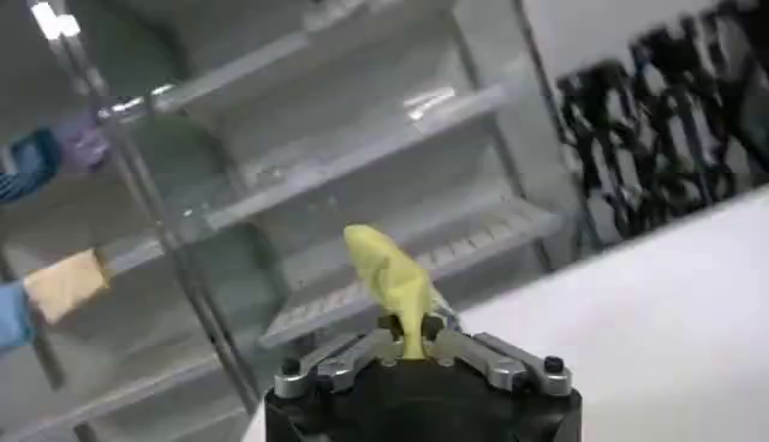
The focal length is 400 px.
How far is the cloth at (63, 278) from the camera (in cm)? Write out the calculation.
True size ≈ 14.3 cm
Edges: (54, 264), (81, 304)
Size in pixels = √((81 - 54)² + (304 - 264)²) = 48 px
Depth = focal length · true size / size in pixels = 400 · 14.3 / 48 = 119.2 cm
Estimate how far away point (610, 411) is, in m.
0.341
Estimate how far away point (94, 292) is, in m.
1.207
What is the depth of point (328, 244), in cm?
145.2
